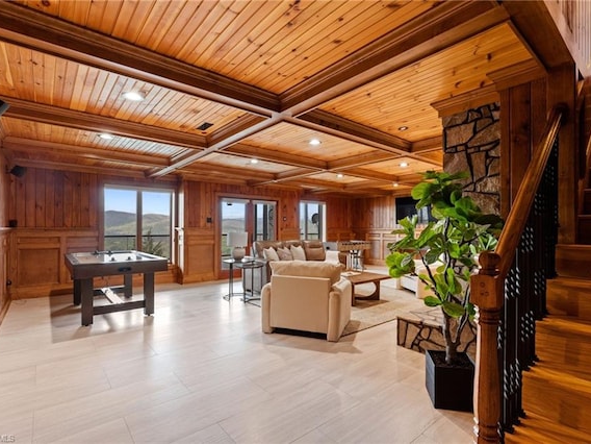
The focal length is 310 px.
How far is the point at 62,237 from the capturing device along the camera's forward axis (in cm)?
616

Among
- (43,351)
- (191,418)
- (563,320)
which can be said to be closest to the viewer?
(563,320)

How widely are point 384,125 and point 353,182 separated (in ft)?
16.5

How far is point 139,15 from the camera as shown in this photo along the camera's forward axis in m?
1.90

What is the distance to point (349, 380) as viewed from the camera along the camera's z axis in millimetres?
2669

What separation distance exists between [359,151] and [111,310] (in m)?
4.47

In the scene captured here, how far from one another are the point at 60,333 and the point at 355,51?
4603mm

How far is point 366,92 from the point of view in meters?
2.91

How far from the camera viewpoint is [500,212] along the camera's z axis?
2.57 metres

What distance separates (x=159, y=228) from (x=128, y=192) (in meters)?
1.10

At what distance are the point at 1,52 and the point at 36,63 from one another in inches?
7.8

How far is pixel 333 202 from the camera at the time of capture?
1124cm

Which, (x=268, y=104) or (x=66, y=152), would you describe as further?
(x=66, y=152)

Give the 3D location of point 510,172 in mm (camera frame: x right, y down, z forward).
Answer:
(1765, -405, 2474)

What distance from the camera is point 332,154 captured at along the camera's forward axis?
5.48 meters

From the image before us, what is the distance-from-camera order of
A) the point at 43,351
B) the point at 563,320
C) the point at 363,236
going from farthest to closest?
the point at 363,236, the point at 43,351, the point at 563,320

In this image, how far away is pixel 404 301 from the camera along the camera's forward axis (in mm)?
5449

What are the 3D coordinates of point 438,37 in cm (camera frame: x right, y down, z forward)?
(87, -112, 185)

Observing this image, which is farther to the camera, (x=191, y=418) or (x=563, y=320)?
(x=191, y=418)

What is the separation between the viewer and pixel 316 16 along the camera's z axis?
1884mm

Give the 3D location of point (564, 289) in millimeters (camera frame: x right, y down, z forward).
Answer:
(1723, 429, 1921)

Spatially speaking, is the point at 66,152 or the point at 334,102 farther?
the point at 66,152

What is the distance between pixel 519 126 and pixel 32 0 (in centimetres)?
340
